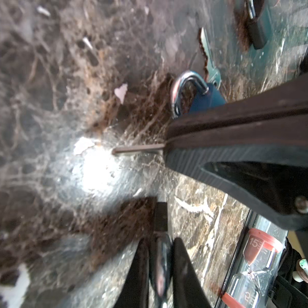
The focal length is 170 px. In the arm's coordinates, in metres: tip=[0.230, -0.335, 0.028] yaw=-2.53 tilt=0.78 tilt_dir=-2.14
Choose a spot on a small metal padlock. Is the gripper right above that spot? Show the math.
Small metal padlock: at (161, 256)
Going straight down, the gripper lands at: (141, 233)
Offset right in the image ~ -0.009 m (measured in the arm's xy plane; from this camera angle, the point appears right of the landing spot)
Offset up in the image ~ 0.008 m (measured in the arm's xy plane; from this camera angle, the point appears below the landing spot)
Image right, in the arm's axes = (cos(yaw), sin(yaw)) = (cos(-2.53), sin(-2.53)) = (-0.819, -0.574)
Image up, in the arm's axes = (-sin(yaw), cos(yaw)) = (0.574, -0.819)
Move = offset right * image right + offset up * image up = -0.009 * (-0.819, -0.574) + 0.008 * (0.574, -0.819) = (0.012, -0.001) m
New position = tip + move = (0.230, -0.335) + (0.012, -0.001) = (0.242, -0.336) m
Distance to move = sqrt(0.012**2 + (-0.001)**2) = 0.012 m
Lined up (within 0.02 m)? 0.012 < 0.02, so yes
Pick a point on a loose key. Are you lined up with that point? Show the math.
Loose key: at (209, 61)
Going straight down, the gripper lands at: (141, 233)
Offset right in the image ~ 0.058 m
Offset up in the image ~ 0.100 m
Image right, in the arm's axes = (cos(yaw), sin(yaw)) = (cos(-2.53), sin(-2.53)) = (-0.819, -0.574)
Image up, in the arm's axes = (-sin(yaw), cos(yaw)) = (0.574, -0.819)
Move = offset right * image right + offset up * image up = 0.058 * (-0.819, -0.574) + 0.100 * (0.574, -0.819) = (0.010, -0.115) m
New position = tip + move = (0.230, -0.335) + (0.010, -0.115) = (0.240, -0.450) m
Distance to move = sqrt(0.010**2 + (-0.115)**2) = 0.115 m
Lined up (within 0.02 m)? 0.115 >= 0.02, so no
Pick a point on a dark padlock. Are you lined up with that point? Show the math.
Dark padlock: at (255, 28)
Going straight down, the gripper lands at: (141, 233)
Offset right in the image ~ 0.115 m
Offset up in the image ~ 0.132 m
Image right, in the arm's axes = (cos(yaw), sin(yaw)) = (cos(-2.53), sin(-2.53)) = (-0.819, -0.574)
Image up, in the arm's axes = (-sin(yaw), cos(yaw)) = (0.574, -0.819)
Move = offset right * image right + offset up * image up = 0.115 * (-0.819, -0.574) + 0.132 * (0.574, -0.819) = (-0.018, -0.174) m
New position = tip + move = (0.230, -0.335) + (-0.018, -0.174) = (0.212, -0.509) m
Distance to move = sqrt((-0.018)**2 + (-0.174)**2) = 0.175 m
Lined up (within 0.02 m)? 0.175 >= 0.02, so no
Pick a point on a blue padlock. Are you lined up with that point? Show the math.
Blue padlock: at (197, 98)
Going straight down, the gripper lands at: (141, 233)
Offset right in the image ~ 0.043 m
Offset up in the image ~ 0.076 m
Image right, in the arm's axes = (cos(yaw), sin(yaw)) = (cos(-2.53), sin(-2.53)) = (-0.819, -0.574)
Image up, in the arm's axes = (-sin(yaw), cos(yaw)) = (0.574, -0.819)
Move = offset right * image right + offset up * image up = 0.043 * (-0.819, -0.574) + 0.076 * (0.574, -0.819) = (0.008, -0.087) m
New position = tip + move = (0.230, -0.335) + (0.008, -0.087) = (0.238, -0.422) m
Distance to move = sqrt(0.008**2 + (-0.087)**2) = 0.087 m
Lined up (within 0.02 m)? 0.087 >= 0.02, so no
